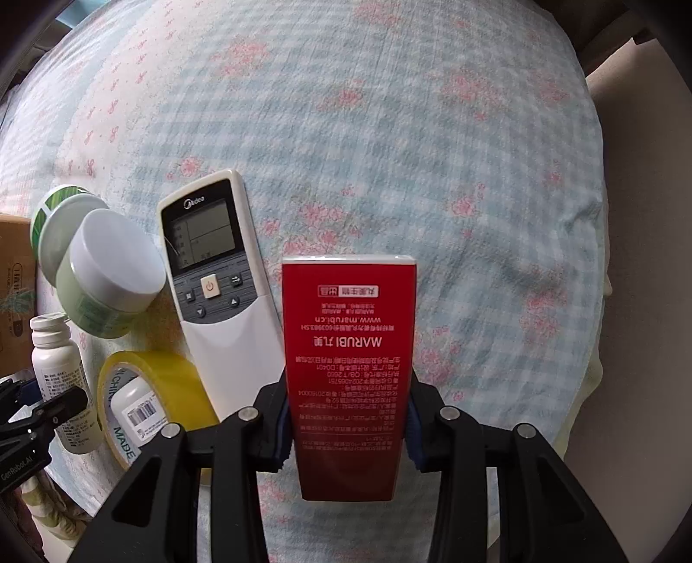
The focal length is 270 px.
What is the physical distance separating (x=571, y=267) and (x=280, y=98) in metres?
0.296

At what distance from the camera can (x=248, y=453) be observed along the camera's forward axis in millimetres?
62

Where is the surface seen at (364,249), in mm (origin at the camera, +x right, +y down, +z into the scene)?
(11, -26, 182)

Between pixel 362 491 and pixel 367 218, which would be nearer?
pixel 362 491

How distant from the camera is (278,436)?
7.0 centimetres

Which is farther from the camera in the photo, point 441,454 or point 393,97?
point 393,97

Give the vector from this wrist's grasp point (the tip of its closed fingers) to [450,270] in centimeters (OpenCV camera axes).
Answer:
(7.3, -4.9, 5.6)

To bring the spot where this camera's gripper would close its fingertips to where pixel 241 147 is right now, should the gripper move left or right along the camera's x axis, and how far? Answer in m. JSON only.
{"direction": "left", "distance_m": 0.086}

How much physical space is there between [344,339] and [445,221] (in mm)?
142

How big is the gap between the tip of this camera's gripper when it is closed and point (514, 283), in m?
0.148

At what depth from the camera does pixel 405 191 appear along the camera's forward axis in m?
0.181

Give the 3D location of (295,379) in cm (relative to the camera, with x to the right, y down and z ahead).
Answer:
(-1.7, 2.9, 8.1)

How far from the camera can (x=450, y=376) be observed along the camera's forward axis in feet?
0.608

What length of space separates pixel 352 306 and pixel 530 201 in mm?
202

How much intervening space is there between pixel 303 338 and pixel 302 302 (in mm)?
11

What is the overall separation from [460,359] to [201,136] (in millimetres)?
284

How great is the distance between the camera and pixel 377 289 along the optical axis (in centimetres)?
7.8

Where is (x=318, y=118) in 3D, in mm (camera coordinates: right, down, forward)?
(-24, -134, 180)

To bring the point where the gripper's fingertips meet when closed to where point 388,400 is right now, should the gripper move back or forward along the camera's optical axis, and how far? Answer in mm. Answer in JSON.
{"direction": "back", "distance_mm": 47}

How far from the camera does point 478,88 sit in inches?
6.83

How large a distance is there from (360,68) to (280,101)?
78 mm

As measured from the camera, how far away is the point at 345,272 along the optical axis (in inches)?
3.04

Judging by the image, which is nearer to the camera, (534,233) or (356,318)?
(356,318)

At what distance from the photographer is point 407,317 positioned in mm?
79

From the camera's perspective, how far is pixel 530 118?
6.83 inches
